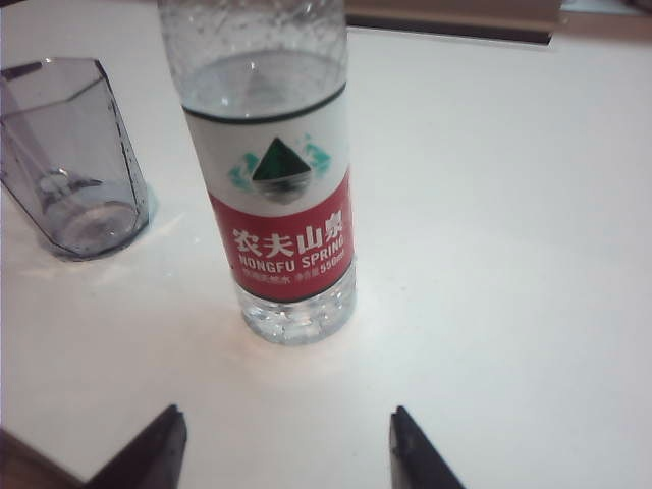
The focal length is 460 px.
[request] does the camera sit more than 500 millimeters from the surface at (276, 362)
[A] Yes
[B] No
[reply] B
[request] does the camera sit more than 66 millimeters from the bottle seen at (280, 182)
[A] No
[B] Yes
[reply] B
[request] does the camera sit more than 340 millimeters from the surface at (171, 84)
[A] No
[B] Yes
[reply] B
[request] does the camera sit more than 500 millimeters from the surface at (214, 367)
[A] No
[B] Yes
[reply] A
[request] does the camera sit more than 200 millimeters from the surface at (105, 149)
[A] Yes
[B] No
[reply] A
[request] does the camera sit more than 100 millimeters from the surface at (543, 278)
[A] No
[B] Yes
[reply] B
